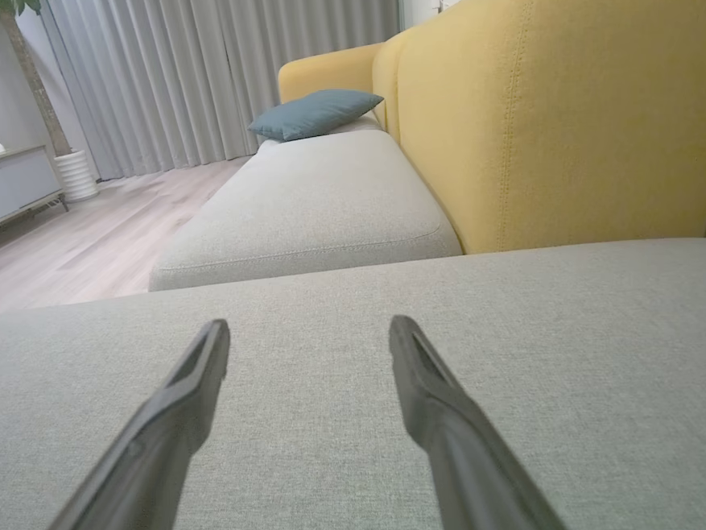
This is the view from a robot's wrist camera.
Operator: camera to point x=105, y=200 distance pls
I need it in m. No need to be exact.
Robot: 2.91
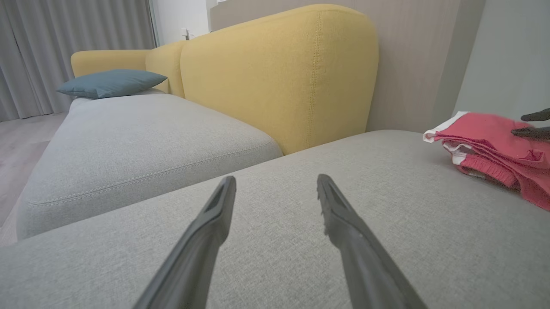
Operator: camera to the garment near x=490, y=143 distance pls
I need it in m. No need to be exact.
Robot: 0.27
